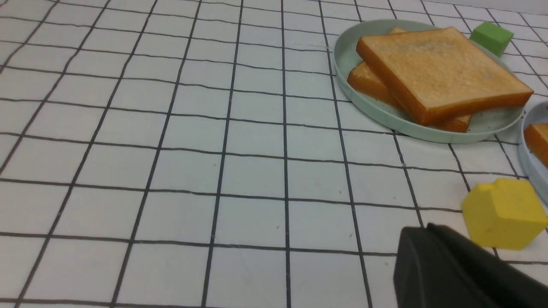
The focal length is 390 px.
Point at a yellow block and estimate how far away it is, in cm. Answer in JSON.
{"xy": [505, 214], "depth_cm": 24.1}
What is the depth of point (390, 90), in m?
0.337
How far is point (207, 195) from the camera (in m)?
0.261
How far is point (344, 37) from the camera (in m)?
0.398
